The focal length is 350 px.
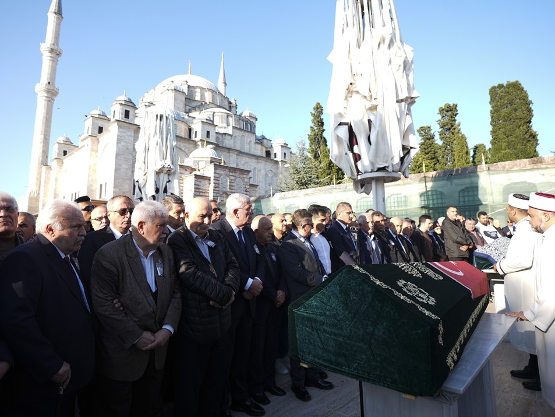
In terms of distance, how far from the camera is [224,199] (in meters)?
18.2

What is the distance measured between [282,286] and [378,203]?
4853 mm

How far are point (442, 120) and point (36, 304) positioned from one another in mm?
28863

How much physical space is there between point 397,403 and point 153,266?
1867 millimetres

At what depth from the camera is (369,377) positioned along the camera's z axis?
1777 millimetres

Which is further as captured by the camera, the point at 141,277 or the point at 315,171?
the point at 315,171

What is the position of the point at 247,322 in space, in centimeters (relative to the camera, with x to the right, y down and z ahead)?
(-31, 116, 354)

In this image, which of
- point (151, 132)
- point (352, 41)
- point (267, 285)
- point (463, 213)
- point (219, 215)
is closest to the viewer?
point (267, 285)

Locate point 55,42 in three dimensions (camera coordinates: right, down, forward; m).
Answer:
(-22.93, -17.14, 34.61)

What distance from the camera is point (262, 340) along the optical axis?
3.69 meters

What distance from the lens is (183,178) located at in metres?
18.7

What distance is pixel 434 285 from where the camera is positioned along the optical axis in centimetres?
227

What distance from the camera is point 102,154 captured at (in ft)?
116

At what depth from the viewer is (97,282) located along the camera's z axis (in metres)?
2.37

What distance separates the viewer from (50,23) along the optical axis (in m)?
34.5

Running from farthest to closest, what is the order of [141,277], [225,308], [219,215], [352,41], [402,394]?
1. [352,41]
2. [219,215]
3. [225,308]
4. [141,277]
5. [402,394]

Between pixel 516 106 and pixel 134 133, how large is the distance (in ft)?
107

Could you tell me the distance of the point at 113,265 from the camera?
2.39 metres

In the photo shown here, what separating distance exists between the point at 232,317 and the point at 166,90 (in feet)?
147

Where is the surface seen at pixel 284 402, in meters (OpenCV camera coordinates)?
(0.06, 1.90, 3.46)

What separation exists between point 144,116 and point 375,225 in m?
9.43

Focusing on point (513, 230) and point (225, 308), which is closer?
point (225, 308)

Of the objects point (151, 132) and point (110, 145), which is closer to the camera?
point (151, 132)
